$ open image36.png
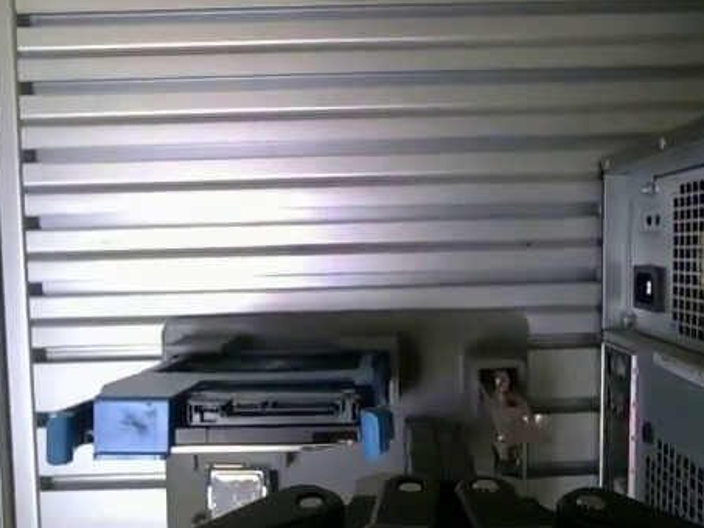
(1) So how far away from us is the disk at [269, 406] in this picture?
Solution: Estimated at 22cm.
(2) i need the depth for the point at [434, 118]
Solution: About 36cm from the camera.
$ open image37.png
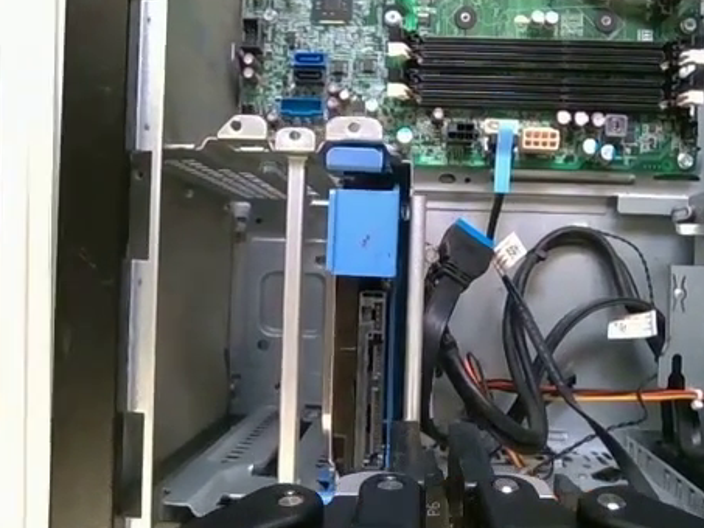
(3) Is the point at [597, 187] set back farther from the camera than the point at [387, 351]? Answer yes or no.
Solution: yes
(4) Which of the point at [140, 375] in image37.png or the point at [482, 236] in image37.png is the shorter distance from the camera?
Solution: Should be the point at [140, 375] in image37.png.
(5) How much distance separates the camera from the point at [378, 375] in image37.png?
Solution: 19cm or so.
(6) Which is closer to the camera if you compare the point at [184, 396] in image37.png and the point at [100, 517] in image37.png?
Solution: Pretty sure it's the point at [100, 517] in image37.png.
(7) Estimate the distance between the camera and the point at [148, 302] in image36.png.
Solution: About 37cm from the camera.
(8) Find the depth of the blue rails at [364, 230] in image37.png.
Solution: Around 19cm.
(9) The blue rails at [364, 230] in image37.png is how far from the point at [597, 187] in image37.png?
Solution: Close to 20cm.
